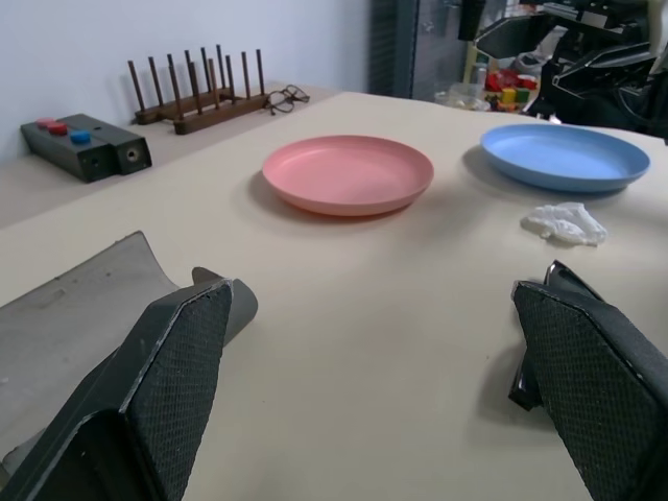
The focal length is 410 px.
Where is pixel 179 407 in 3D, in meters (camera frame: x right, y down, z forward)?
(-0.027, 0.026, 0.070)

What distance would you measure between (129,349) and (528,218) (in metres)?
0.40

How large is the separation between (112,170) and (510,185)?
1.598 feet

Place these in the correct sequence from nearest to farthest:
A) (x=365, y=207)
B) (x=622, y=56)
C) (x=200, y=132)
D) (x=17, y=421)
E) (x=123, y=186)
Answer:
(x=17, y=421) < (x=622, y=56) < (x=365, y=207) < (x=123, y=186) < (x=200, y=132)

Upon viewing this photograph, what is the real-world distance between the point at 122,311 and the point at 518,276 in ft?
0.98

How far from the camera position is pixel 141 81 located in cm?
68.5

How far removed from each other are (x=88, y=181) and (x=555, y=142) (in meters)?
0.62

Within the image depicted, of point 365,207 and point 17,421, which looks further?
point 365,207

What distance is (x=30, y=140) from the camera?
22.22 inches

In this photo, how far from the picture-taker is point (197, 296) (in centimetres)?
8.4

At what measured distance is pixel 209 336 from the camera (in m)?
0.09

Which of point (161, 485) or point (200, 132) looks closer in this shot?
point (161, 485)

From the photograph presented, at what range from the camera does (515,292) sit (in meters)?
0.10

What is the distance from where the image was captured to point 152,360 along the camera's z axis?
64mm

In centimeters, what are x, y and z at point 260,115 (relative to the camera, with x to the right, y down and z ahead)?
(-13.4, -24.8, 72.3)

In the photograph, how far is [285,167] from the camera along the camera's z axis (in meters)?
0.49

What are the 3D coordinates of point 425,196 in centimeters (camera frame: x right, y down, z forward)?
(9.7, -6.4, 44.9)

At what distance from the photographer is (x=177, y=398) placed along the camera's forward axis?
7.0cm

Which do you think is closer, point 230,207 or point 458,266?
point 458,266

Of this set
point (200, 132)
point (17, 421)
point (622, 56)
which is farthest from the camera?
point (200, 132)

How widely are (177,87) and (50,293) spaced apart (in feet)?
1.93

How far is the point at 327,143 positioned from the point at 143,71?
15.13 inches

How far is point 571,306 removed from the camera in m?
0.08
